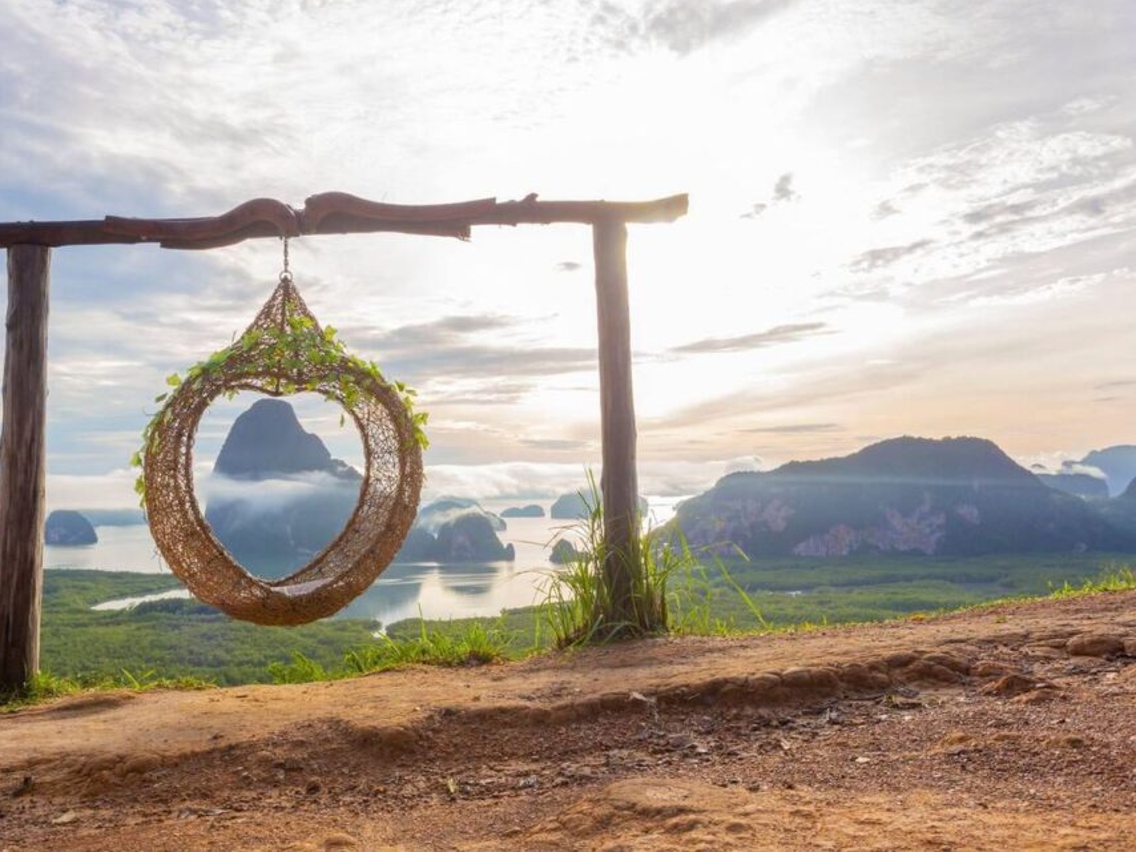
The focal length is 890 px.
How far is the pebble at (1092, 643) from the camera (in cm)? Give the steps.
Opposite edges: (1066, 644), (1125, 647)
True size ≈ 25.1 cm
Size in pixels = √((1125 - 1066)² + (647 - 644)²) = 59 px
Distance from the camera = focal length × true size / size in pixels = 890 × 25.1 / 59 = 378.6 cm
